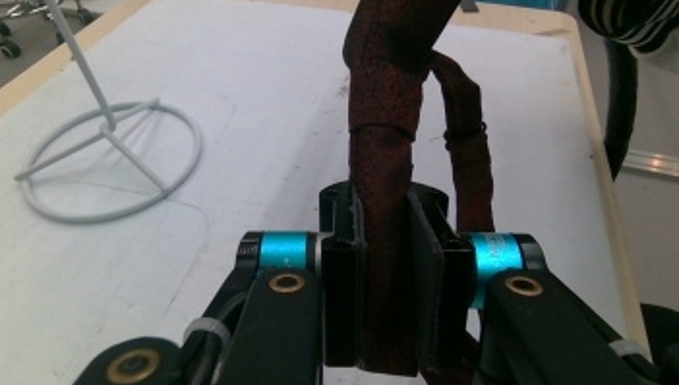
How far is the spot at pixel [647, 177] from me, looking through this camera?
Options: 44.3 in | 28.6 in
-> 44.3 in
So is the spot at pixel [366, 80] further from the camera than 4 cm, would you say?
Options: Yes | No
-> Yes
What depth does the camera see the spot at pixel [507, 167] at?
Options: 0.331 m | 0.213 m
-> 0.331 m
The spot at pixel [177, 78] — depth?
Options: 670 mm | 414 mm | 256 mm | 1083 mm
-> 414 mm
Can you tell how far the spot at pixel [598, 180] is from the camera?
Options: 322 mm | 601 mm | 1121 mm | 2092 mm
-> 322 mm
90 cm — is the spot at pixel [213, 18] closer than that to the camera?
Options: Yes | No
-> Yes
